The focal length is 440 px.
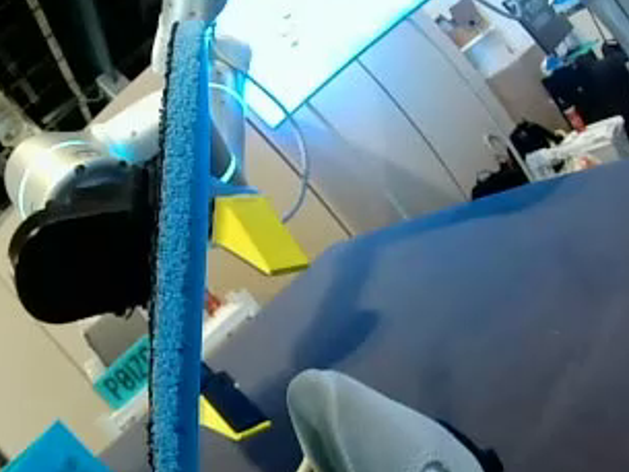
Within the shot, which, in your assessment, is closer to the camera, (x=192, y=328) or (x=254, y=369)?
(x=192, y=328)

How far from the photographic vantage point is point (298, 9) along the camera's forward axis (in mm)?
1819

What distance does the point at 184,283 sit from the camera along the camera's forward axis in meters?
0.077

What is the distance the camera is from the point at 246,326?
934mm

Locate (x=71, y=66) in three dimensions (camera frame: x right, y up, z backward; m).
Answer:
(-3.307, 2.738, -5.458)

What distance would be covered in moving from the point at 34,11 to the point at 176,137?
604.5 centimetres

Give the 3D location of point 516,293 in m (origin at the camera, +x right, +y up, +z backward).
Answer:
(0.162, -0.035, -0.319)

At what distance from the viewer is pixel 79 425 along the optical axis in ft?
6.545

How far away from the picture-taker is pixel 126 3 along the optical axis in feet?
16.933

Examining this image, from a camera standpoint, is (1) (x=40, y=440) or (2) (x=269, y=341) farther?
(2) (x=269, y=341)

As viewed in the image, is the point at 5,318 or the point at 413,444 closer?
the point at 413,444

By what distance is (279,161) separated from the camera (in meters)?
2.207

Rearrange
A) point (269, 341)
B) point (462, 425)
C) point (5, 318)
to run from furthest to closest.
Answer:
point (5, 318), point (269, 341), point (462, 425)

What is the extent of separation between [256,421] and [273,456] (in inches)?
6.72

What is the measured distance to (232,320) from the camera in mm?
1686

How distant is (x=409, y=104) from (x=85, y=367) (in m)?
2.429

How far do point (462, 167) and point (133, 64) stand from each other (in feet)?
18.390

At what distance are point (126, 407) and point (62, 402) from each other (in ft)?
2.817

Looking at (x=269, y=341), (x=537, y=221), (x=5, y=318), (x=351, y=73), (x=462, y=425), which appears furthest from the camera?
(x=351, y=73)

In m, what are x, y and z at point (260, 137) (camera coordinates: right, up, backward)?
(-0.247, 0.504, -2.174)

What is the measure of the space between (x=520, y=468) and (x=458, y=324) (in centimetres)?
17.2

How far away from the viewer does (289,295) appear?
909mm

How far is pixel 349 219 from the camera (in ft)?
7.717
